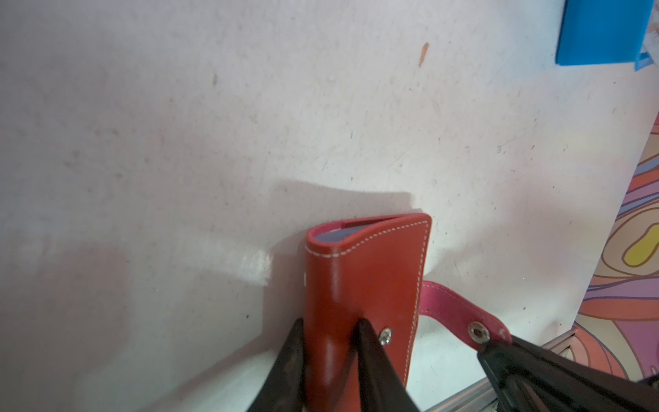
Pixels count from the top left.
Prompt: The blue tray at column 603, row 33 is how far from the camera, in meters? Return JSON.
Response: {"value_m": 0.143}

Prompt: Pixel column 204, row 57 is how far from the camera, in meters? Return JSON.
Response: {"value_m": 0.061}

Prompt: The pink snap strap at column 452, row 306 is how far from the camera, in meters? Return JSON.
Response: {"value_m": 0.127}

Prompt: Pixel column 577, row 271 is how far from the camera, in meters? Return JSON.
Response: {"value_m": 0.383}

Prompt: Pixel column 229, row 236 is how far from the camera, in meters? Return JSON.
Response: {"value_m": 0.076}

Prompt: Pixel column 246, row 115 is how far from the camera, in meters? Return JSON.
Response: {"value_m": 0.070}

